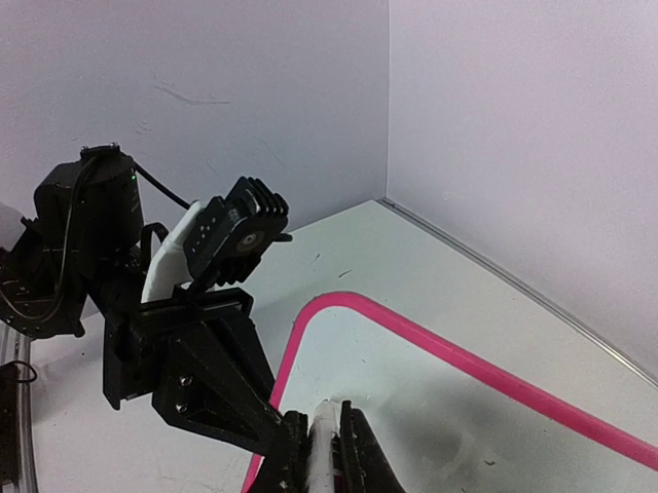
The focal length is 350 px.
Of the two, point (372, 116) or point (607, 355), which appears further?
point (372, 116)

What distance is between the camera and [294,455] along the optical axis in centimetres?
7.0

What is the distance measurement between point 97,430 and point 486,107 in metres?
0.698

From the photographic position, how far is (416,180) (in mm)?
674

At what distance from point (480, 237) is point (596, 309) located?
0.785 feet

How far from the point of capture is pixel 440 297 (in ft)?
1.621

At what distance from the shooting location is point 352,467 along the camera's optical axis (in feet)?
0.217

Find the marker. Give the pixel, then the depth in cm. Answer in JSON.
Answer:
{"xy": [324, 442], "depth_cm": 8.1}

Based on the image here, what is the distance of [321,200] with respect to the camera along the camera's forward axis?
68.2 cm

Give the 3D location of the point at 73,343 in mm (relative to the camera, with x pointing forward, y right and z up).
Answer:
(440, -381, -149)

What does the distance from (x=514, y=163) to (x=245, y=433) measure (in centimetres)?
50.3

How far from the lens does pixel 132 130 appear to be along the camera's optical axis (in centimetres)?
43.3

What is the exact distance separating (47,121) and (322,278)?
0.465 meters

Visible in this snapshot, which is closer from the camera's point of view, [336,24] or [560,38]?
[560,38]

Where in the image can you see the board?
(442, 380)

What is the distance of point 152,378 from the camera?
17.0cm

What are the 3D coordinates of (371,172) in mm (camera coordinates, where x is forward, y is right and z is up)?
(719, 104, 156)

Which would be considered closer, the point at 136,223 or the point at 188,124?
the point at 136,223

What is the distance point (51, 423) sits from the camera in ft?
1.071
